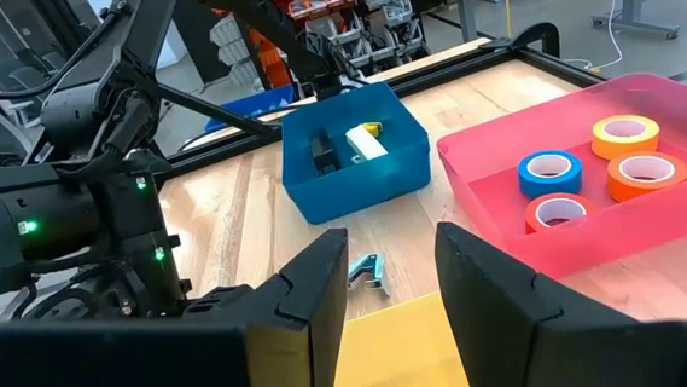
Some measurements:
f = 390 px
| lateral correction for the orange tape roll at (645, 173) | Right by 27.2 centimeters. |
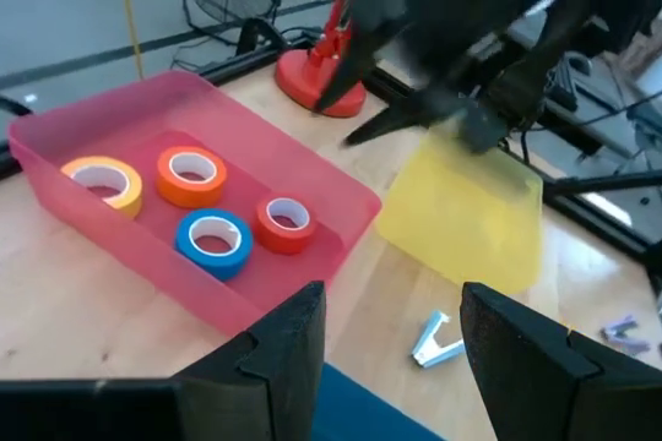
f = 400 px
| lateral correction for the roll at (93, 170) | Left by 23.0 centimeters. |
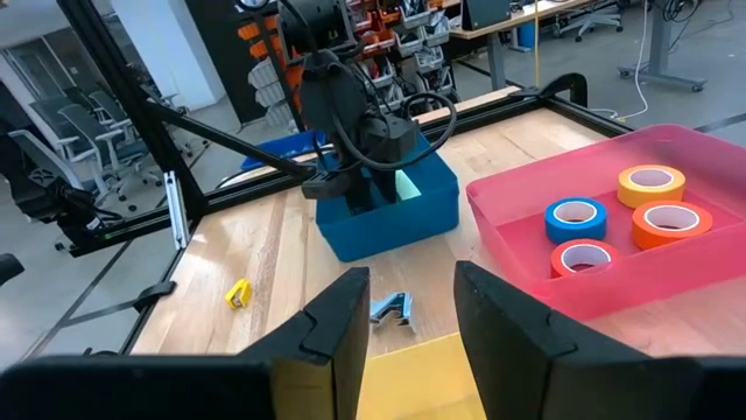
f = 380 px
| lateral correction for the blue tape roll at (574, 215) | Right by 21.3 centimeters. |
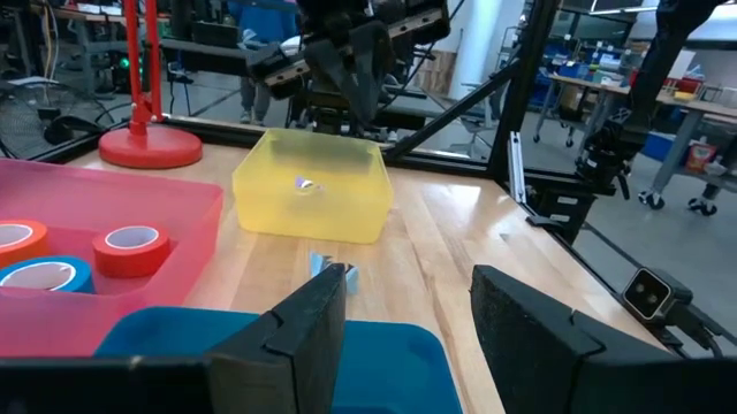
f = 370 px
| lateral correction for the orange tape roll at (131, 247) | Left by 22.6 centimeters. |
